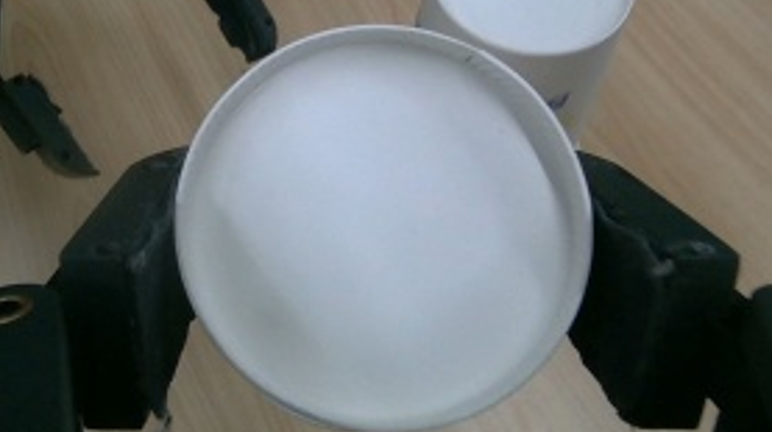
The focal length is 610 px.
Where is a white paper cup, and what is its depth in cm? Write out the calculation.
Pixel: (383, 207)
Edges: (176, 229), (589, 229)
Size in pixels = 589 − 176 = 413 px
Actual size ≈ 5.4 cm
Distance from the camera = focal length × actual size ÷ size in pixels = 610 × 5.4 ÷ 413 = 8.0 cm
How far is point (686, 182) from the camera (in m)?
0.324
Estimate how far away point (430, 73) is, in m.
0.083
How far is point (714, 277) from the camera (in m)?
0.068
